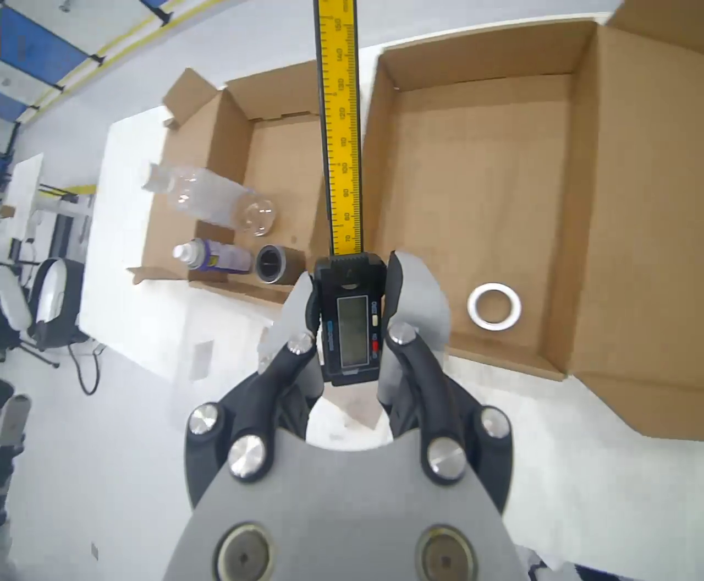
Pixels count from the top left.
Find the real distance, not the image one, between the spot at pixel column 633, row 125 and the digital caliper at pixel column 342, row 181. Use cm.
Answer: 26.1
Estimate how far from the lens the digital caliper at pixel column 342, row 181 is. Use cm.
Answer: 11.3
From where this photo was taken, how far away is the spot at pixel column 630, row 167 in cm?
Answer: 19.3
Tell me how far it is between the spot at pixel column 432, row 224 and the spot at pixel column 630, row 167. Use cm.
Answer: 17.6
